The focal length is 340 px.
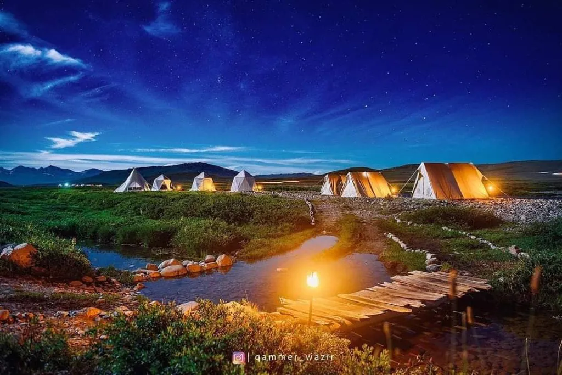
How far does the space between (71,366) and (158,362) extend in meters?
1.35

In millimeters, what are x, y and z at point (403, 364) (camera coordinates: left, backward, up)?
(-2182, -6148, -3158)

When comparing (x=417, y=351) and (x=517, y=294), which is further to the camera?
(x=517, y=294)

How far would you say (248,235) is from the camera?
19.2m

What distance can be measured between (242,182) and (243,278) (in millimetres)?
49275

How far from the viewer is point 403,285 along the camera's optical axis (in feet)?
32.2

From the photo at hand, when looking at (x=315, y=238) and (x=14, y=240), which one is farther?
(x=315, y=238)

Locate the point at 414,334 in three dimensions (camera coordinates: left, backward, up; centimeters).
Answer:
(-294, -760, -325)

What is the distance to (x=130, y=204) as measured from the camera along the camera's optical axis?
106ft

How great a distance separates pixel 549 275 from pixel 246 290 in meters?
8.63

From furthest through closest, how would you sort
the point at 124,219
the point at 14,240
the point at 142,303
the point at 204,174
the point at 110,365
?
the point at 204,174 > the point at 124,219 > the point at 14,240 > the point at 142,303 > the point at 110,365

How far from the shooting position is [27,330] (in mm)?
5051

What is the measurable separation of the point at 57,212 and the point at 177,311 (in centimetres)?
3317

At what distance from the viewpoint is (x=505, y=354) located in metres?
6.64

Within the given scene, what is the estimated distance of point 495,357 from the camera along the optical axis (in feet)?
21.3

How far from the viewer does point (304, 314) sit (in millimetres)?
7590

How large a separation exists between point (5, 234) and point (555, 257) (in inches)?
766

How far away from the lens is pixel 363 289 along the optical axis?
10.4 m

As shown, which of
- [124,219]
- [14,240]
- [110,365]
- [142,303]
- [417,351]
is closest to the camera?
[110,365]

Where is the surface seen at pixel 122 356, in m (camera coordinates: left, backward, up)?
(1.78, -3.86, -1.90)

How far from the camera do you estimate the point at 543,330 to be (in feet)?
25.3

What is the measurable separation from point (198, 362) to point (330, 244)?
15.0m

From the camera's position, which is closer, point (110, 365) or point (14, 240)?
point (110, 365)
